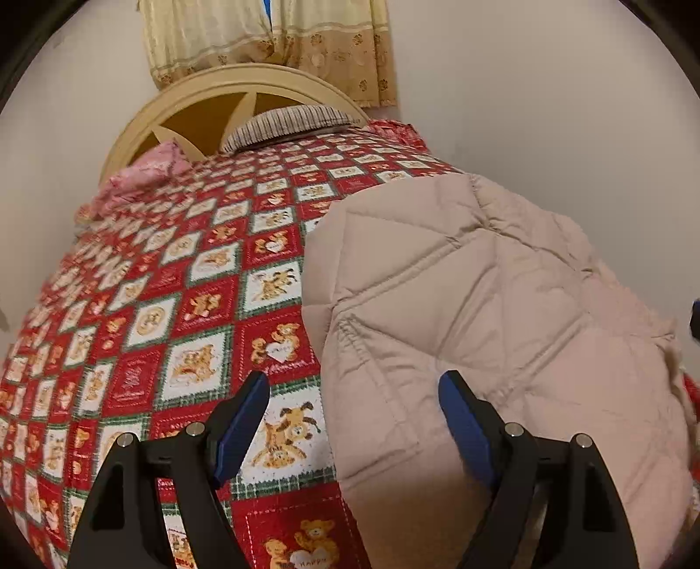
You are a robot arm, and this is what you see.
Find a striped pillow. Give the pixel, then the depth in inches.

<285, 125>, 40.6 inches

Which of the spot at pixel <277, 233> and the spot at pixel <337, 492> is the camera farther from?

The spot at pixel <277, 233>

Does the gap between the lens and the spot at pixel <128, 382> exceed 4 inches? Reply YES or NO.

YES

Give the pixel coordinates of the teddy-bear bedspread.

<210, 307>

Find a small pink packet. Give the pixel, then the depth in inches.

Small pink packet not visible

